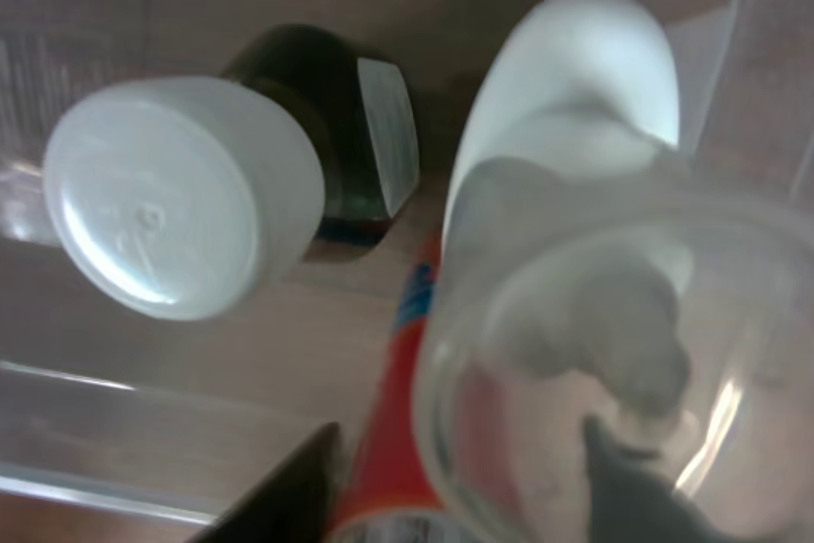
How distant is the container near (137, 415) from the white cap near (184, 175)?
Approximately 8.3 in.
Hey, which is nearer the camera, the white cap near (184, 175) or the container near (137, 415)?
The white cap, I think.
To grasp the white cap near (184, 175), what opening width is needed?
Just about 1.3 in.
